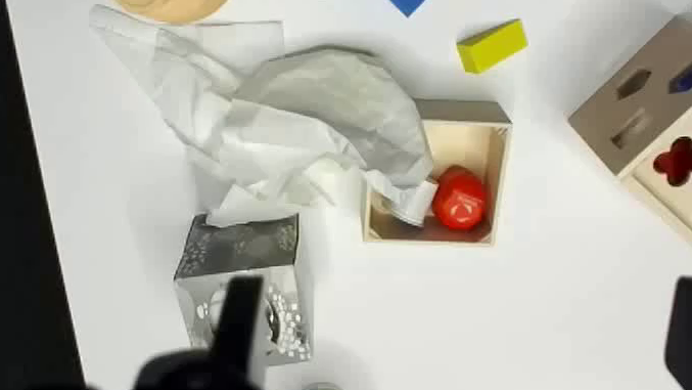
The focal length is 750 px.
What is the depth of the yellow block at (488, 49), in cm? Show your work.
Physical size: about 6.3 cm
Endpoints: (461, 60), (525, 35)
Size in the image = sqrt((525 - 461)^2 + (60 - 35)^2) = 69 px
Distance = focal length * physical size / size in the image = 750 * 6.3 / 69 = 68.5 cm
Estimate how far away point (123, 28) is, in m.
0.708
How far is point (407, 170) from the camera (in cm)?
65.9
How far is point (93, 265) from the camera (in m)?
0.829
